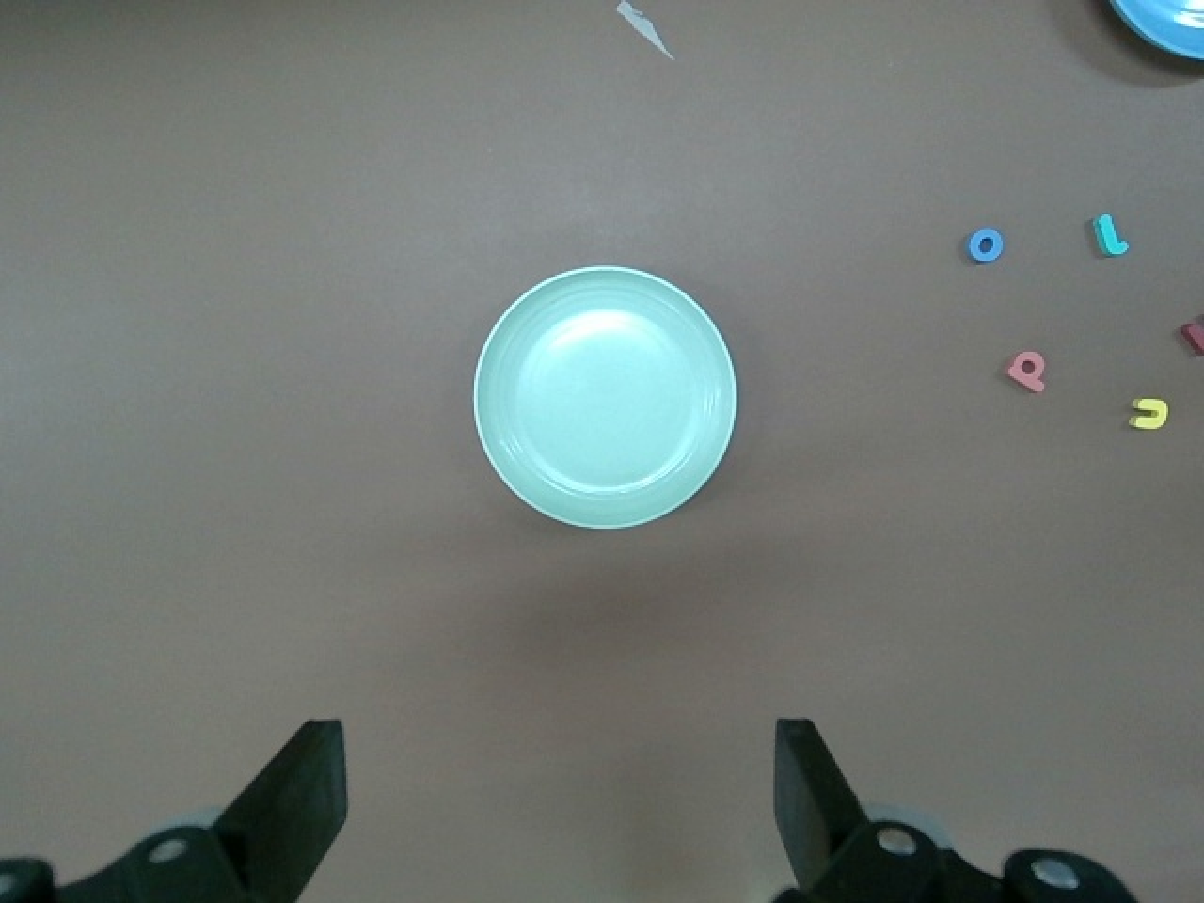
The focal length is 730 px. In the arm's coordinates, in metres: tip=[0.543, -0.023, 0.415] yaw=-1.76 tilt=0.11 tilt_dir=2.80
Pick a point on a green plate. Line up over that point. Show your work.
Green plate: pixel (604, 397)
Where the gripper would land: (603, 432)
Offset right in the image ≈ 0.001 m
Offset up in the image ≈ 0.028 m
Image right, in the arm's axes = (cos(yaw), sin(yaw)) = (cos(-1.76), sin(-1.76)) = (-0.188, -0.982)
Image up, in the arm's axes = (-sin(yaw), cos(yaw)) = (0.982, -0.188)
Move = offset right × image right + offset up × image up = 0.001 × (-0.188, -0.982) + 0.028 × (0.982, -0.188) = (0.027, -0.006) m
New position = tip + move = (0.543, -0.023) + (0.027, -0.006) = (0.570, -0.029) m
Distance to move = √(0.027² + (-0.006)²) = 0.028 m
Lined up already (within 0.02 m)? 0.028 ≥ 0.02, so no
